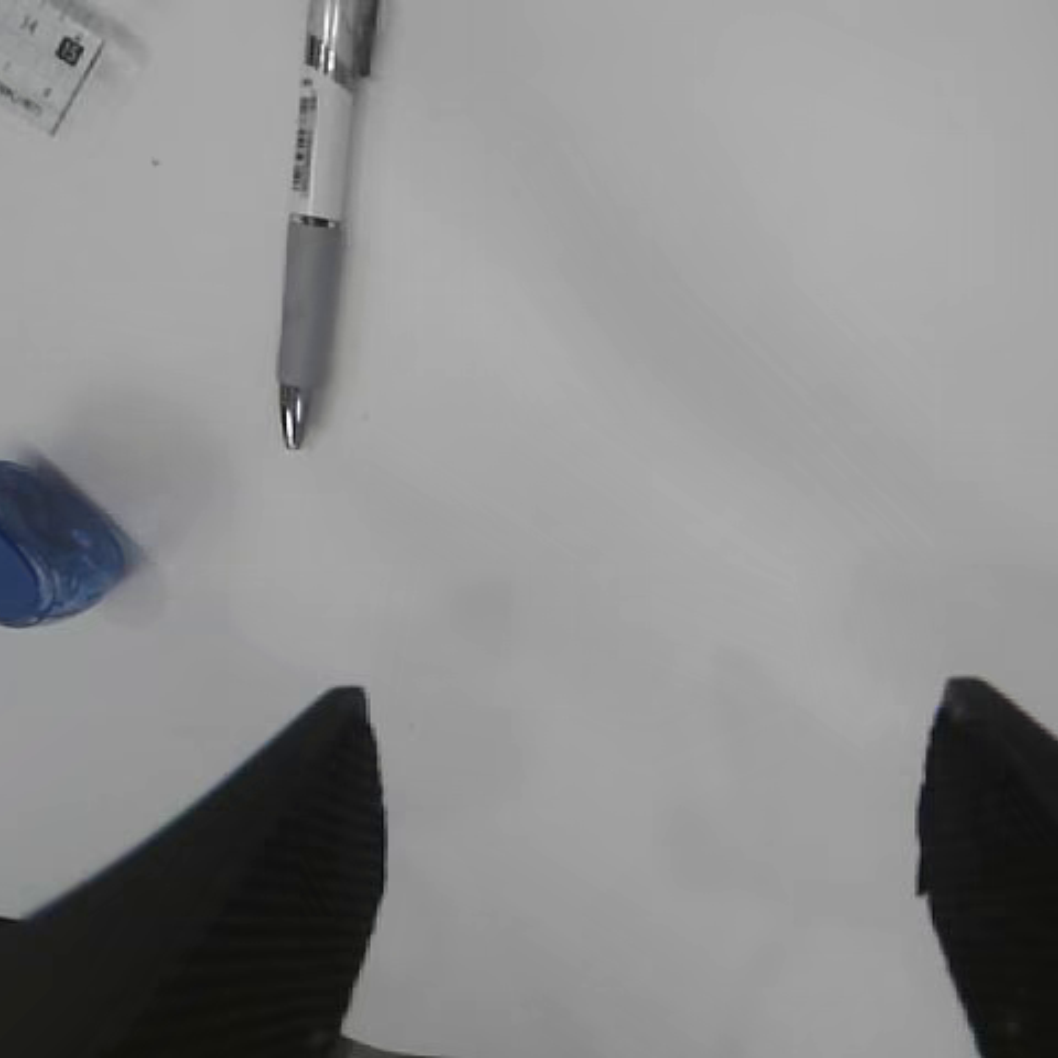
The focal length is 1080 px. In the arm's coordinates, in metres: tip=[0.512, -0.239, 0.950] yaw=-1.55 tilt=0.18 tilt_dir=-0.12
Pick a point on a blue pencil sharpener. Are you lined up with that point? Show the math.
Blue pencil sharpener: at (38, 552)
Where the gripper would land: (619, 430)
Error right in the picture ≈ -0.130 m
Error up in the picture ≈ -0.020 m
Picture right, in the arm's axes = (cos(yaw), sin(yaw)) = (cos(-1.55), sin(-1.55)) = (0.021, -1.000)
Picture up, in the arm's axes = (-sin(yaw), cos(yaw)) = (1.000, 0.021)
Move = error right · picture right + error up · picture up = -0.130 · (0.021, -1.000) + (-0.020) · (1.000, 0.021) = (-0.023, 0.130) m
New position = tip + move = (0.512, -0.239) + (-0.023, 0.130) = (0.489, -0.109) m
Distance to move = √((-0.023)² + 0.130²) = 0.132 m
Lined up (within 0.02 m)? 0.132 ≥ 0.02, so no
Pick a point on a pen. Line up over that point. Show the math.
Pen: at (316, 247)
Where the gripper would land: (619, 430)
Error right in the picture ≈ -0.071 m
Error up in the picture ≈ 0.045 m
Picture right, in the arm's axes = (cos(yaw), sin(yaw)) = (cos(-1.55), sin(-1.55)) = (0.021, -1.000)
Picture up, in the arm's axes = (-sin(yaw), cos(yaw)) = (1.000, 0.021)
Move = error right · picture right + error up · picture up = -0.071 · (0.021, -1.000) + 0.045 · (1.000, 0.021) = (0.044, 0.072) m
New position = tip + move = (0.512, -0.239) + (0.044, 0.072) = (0.556, -0.167) m
Distance to move = √(0.044² + 0.072²) = 0.084 m
Lined up already (within 0.02 m)? 0.084 ≥ 0.02, so no
